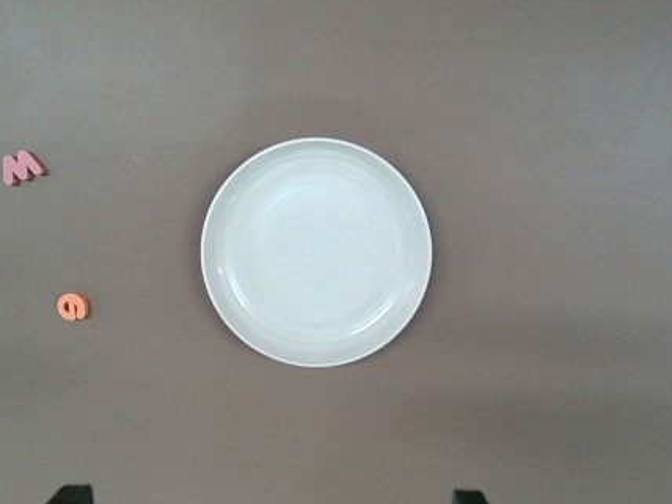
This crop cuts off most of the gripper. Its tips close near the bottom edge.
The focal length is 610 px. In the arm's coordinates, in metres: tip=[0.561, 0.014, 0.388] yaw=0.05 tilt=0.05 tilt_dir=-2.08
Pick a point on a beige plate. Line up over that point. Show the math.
Beige plate: at (317, 252)
Where the gripper would land: (313, 280)
Gap right in the picture ~ 0.004 m
Gap up in the picture ~ 0.025 m
Picture right, in the arm's axes = (cos(yaw), sin(yaw)) = (cos(0.05), sin(0.05)) = (0.999, 0.050)
Picture up, in the arm's axes = (-sin(yaw), cos(yaw)) = (-0.050, 0.999)
Move = gap right * picture right + gap up * picture up = 0.004 * (0.999, 0.050) + 0.025 * (-0.050, 0.999) = (0.003, 0.025) m
New position = tip + move = (0.561, 0.014) + (0.003, 0.025) = (0.564, 0.039) m
Length of the move = sqrt(0.003**2 + 0.025**2) = 0.025 m
Lined up before moving (within 0.02 m)? 0.025 >= 0.02, so no
